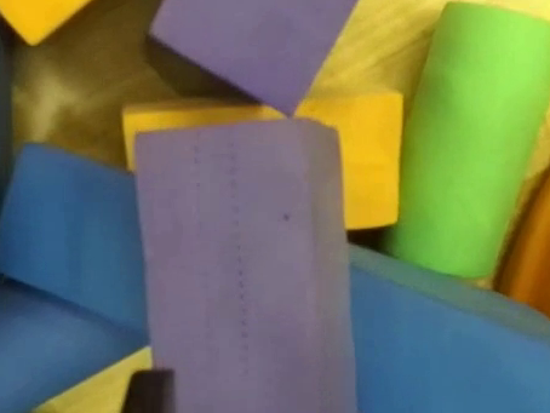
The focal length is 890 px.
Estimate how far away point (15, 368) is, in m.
0.255
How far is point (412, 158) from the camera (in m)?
0.255
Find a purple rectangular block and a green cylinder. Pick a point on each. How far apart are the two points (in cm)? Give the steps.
Purple rectangular block: at (239, 189), depth ≈ 17.8 cm
Green cylinder: at (497, 50), depth ≈ 24.1 cm
Gap in the image plane ≈ 8.3 cm
Depth gap = 24.1 - 17.8 = 6.3 cm
Straight-line distance = √(gap in the image plane² + depth gap²) = √(8.3² + 6.3²) = 10.4 cm
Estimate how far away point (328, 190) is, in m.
0.190
